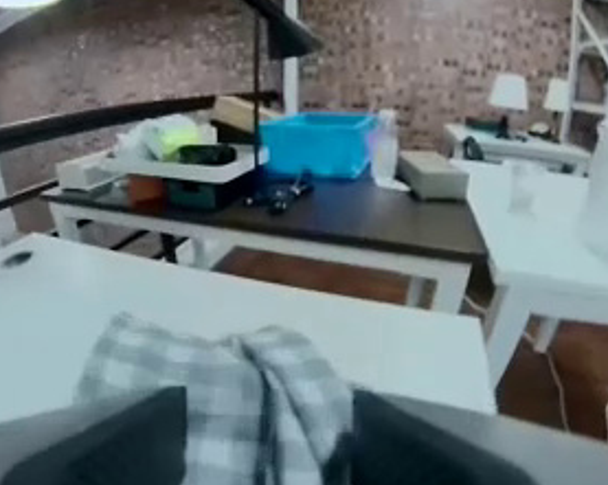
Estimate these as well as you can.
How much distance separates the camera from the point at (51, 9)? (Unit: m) approx. 2.99m
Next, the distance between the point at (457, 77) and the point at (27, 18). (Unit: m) approx. 5.45m
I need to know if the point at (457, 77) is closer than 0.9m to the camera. no
